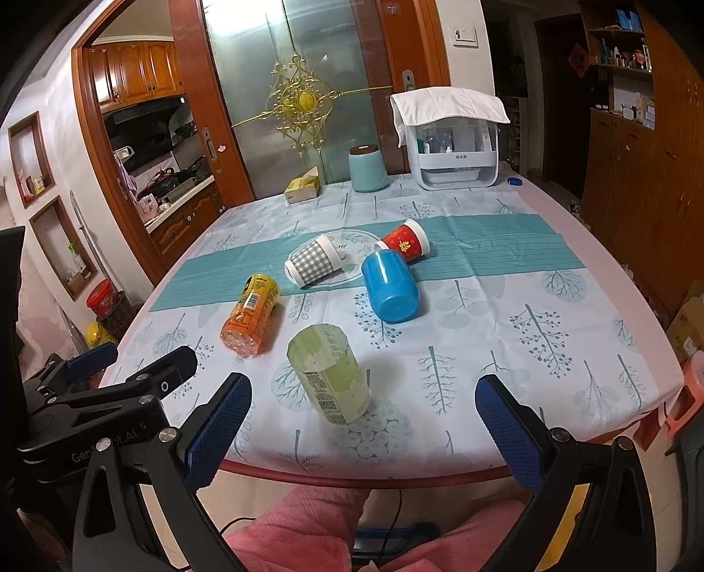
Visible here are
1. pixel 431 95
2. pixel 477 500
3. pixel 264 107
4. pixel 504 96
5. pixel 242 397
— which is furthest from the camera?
pixel 504 96

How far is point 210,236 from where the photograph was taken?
31.87 inches

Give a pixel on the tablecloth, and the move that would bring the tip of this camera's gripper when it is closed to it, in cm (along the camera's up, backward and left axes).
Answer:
[550,352], offset (-3.2, -17.2, -25.3)

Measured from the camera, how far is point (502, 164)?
847 mm

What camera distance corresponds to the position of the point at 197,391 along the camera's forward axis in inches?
13.89

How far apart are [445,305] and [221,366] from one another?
14.53 inches

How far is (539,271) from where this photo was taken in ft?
1.37

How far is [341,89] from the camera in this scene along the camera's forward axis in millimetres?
731

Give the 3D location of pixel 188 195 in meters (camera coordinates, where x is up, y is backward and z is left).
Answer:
(0.798, -1.580, 1.301)

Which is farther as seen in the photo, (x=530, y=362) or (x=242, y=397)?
(x=530, y=362)

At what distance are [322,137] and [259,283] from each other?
0.72 metres

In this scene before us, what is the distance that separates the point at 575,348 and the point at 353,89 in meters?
0.98

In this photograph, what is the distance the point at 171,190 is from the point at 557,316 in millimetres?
2241

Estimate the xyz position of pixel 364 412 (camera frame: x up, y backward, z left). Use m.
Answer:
(-0.129, -0.300, 0.000)

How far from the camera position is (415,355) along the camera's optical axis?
1.136 feet

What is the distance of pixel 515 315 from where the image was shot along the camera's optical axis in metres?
0.36

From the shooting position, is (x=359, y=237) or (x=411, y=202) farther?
(x=411, y=202)

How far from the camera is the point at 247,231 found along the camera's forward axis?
0.76 meters
